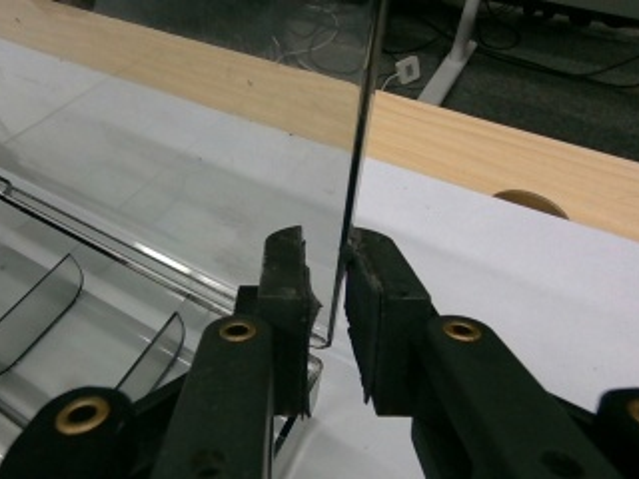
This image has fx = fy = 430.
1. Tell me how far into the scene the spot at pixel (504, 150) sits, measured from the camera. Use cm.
about 30.2cm
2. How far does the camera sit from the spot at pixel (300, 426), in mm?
about 165mm
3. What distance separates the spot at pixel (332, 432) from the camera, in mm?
about 166mm
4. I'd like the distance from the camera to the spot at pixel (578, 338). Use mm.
about 194mm
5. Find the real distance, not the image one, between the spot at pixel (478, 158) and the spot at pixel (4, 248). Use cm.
about 28.5cm
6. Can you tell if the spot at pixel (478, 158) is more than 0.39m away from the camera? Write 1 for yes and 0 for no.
0
